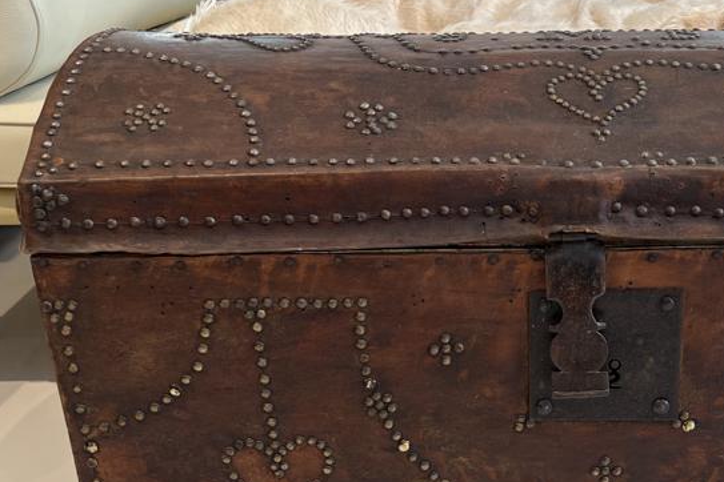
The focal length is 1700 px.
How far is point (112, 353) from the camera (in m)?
1.519
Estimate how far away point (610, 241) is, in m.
1.499
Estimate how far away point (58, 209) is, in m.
1.466
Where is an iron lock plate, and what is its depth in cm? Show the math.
Pixel: (627, 362)
Edge pixels: (531, 388), (679, 336)
Size in the image = sqrt((679 - 531)**2 + (388 - 336)**2) = 157 px
Physical size ~ 14.3 cm
Depth = focal length * physical size / size in the image = 1700 * 14.3 / 157 = 154.8 cm
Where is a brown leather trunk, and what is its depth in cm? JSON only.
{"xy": [604, 294], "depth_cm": 152.0}
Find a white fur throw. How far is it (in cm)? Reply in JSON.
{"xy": [608, 11], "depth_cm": 192.2}
